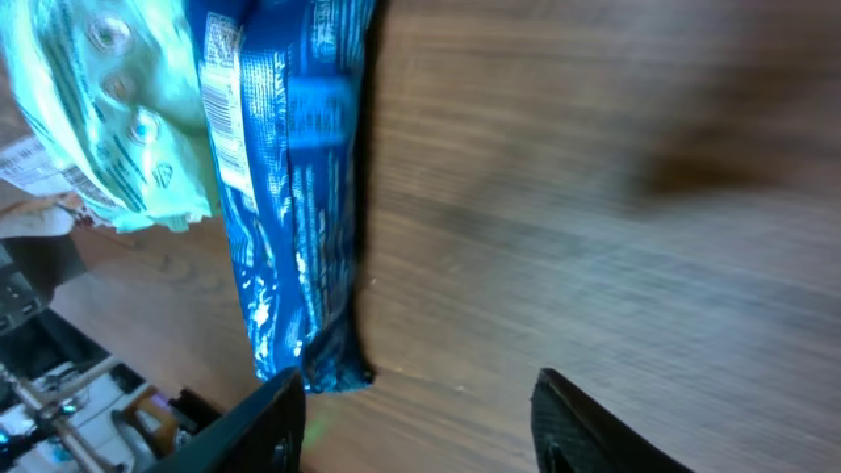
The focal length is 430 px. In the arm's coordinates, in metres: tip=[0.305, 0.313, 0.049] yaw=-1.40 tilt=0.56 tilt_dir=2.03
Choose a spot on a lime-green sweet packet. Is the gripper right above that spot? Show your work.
Lime-green sweet packet: at (97, 53)
Where the gripper would land: (512, 257)
Error right in the image ≈ -0.135 m
Error up in the image ≈ 0.055 m
Image right, in the arm's axes = (cos(yaw), sin(yaw)) = (cos(-1.40), sin(-1.40)) = (0.170, -0.985)
Image up, in the arm's axes = (-sin(yaw), cos(yaw)) = (0.985, 0.170)
Move = error right × image right + error up × image up = -0.135 × (0.170, -0.985) + 0.055 × (0.985, 0.170) = (0.031, 0.142) m
Goal = tip + move = (0.305, 0.313) + (0.031, 0.142) = (0.336, 0.455) m
Distance to move = √(0.031² + 0.142²) = 0.145 m
Lined up (within 0.02 m)? 0.145 ≥ 0.02, so no
